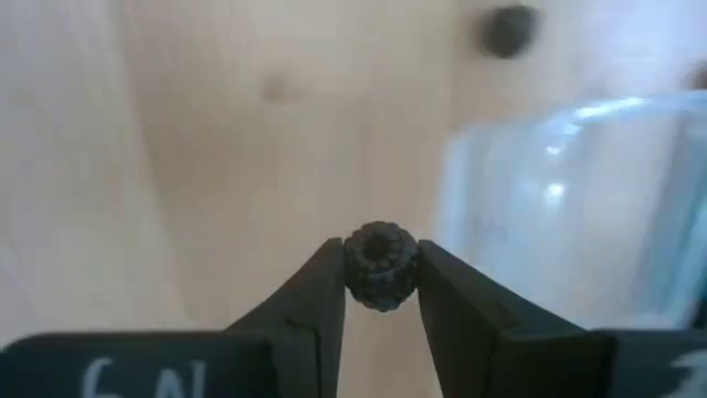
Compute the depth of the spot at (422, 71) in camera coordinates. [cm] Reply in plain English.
17.4 cm, roughly.
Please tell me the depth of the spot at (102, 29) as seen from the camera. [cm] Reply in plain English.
Somewhere near 11.7 cm.
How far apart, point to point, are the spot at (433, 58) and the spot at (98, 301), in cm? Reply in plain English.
The distance is about 17.8 cm.
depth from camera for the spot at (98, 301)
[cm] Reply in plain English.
Estimated at 13.6 cm.
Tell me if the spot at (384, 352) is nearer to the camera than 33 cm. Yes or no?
Yes.
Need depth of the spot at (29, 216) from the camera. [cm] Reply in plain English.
12.0 cm, roughly.
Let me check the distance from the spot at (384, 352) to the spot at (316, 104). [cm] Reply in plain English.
roughly 14.9 cm
